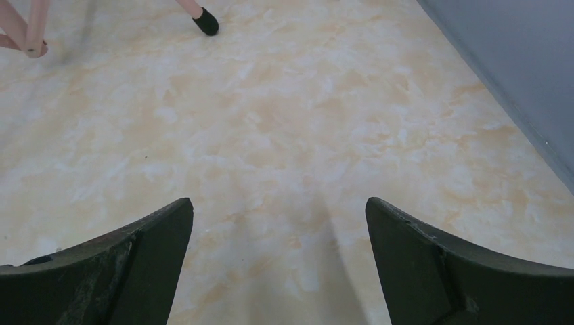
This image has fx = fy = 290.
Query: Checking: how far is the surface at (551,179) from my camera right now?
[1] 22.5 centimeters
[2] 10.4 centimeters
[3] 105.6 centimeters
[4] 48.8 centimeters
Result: [1]
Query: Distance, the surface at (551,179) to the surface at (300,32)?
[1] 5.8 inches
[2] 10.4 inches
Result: [2]
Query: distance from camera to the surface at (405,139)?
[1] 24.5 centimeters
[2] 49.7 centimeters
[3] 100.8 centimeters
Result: [1]
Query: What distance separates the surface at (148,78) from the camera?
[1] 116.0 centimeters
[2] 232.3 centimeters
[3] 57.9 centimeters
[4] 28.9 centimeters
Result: [4]
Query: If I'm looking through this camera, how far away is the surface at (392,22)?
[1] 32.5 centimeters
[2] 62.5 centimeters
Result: [1]
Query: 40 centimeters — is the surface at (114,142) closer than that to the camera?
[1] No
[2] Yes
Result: [2]
